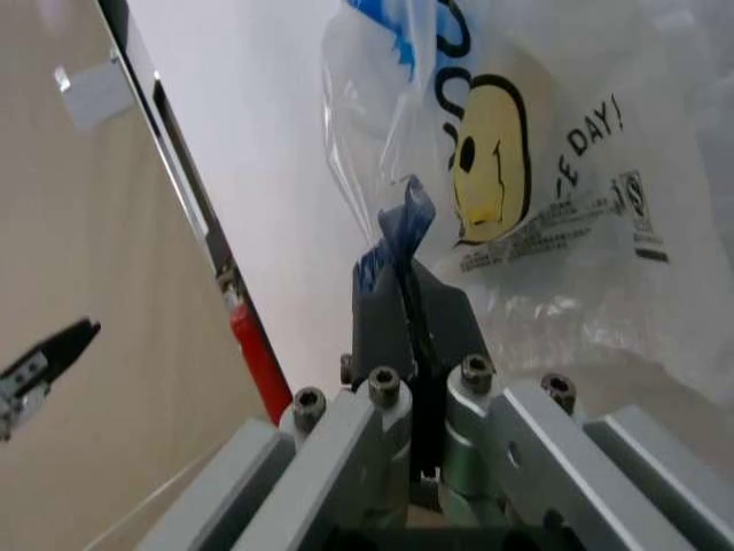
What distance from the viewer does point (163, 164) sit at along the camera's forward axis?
2000mm

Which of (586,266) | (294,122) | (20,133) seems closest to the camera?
(586,266)

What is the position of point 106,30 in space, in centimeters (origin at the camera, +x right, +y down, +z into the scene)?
(-134.9, -96.6, 193.1)

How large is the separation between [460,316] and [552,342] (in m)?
0.30

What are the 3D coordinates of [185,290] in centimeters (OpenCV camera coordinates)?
(-95.7, 5.6, 199.1)

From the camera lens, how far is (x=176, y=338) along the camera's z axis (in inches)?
76.77

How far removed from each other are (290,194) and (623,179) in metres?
0.53

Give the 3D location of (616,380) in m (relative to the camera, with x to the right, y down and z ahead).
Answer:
(0.248, 0.076, 0.362)

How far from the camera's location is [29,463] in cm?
165.4

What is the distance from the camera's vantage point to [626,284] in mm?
311

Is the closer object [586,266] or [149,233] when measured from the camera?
[586,266]

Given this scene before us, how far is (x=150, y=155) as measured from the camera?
6.474ft

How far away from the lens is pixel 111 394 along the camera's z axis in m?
1.80

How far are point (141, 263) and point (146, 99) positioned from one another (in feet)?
2.19

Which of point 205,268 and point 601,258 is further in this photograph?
point 205,268

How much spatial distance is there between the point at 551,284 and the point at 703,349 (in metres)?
0.12

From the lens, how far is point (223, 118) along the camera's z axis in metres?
0.79

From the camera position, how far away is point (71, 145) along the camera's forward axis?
6.005ft

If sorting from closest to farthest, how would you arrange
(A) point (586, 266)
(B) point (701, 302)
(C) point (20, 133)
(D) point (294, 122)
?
(B) point (701, 302), (A) point (586, 266), (D) point (294, 122), (C) point (20, 133)

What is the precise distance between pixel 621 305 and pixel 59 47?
247.0 cm

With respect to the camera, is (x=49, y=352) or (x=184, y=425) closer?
(x=49, y=352)

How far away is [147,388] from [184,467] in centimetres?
35.8

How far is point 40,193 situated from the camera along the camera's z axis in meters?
1.76
